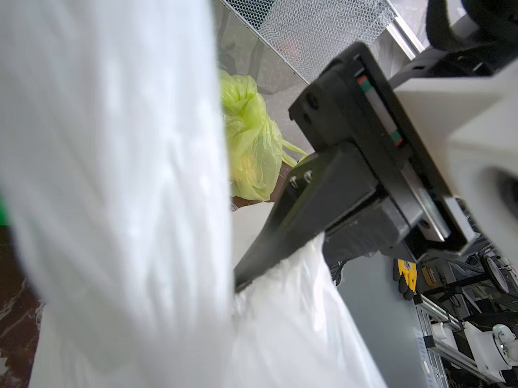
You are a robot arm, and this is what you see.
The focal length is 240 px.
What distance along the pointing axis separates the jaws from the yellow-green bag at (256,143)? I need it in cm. 37.6
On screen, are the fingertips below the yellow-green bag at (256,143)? yes
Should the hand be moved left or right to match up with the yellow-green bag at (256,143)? left
